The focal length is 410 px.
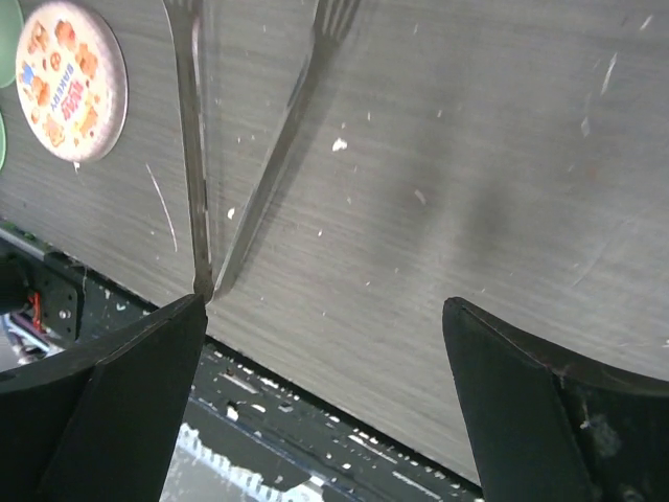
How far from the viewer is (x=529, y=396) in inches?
3.38

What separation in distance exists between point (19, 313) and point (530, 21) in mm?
591

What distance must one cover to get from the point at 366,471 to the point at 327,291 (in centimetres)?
14.9

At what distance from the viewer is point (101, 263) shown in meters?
0.410

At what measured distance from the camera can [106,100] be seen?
34.1 cm

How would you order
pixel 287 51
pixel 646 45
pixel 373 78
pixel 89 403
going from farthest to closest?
1. pixel 287 51
2. pixel 373 78
3. pixel 646 45
4. pixel 89 403

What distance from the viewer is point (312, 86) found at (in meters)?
0.276

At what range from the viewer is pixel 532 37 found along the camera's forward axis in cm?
21.8

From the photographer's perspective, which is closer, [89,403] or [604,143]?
[89,403]

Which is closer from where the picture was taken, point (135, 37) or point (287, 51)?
point (287, 51)

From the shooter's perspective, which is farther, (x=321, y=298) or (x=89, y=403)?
(x=321, y=298)

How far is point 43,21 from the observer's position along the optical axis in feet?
1.160

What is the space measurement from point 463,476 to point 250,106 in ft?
1.007

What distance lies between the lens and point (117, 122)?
0.351 m

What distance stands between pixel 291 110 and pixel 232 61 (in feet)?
0.201

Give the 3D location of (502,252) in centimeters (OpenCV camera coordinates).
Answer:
(10.5, -0.2, 24.7)

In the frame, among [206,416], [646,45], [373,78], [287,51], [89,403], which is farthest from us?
[206,416]

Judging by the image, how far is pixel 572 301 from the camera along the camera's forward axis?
9.29 inches

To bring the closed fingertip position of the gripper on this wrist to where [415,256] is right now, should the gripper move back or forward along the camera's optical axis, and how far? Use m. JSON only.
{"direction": "forward", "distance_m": 0.121}

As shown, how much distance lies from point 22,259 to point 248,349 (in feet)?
0.997

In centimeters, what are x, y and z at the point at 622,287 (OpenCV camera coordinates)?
(16.2, 1.7, 22.4)

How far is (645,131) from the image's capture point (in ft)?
0.675

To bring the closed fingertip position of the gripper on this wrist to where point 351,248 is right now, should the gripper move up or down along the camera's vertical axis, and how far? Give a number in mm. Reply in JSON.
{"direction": "up", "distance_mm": 23}

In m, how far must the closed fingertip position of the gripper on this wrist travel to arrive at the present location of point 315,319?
0.168

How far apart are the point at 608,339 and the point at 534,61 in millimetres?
161

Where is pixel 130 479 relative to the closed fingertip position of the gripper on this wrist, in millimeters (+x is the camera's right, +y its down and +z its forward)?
(-45, 35, -54)

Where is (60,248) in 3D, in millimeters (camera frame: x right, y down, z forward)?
(-288, -8, 436)
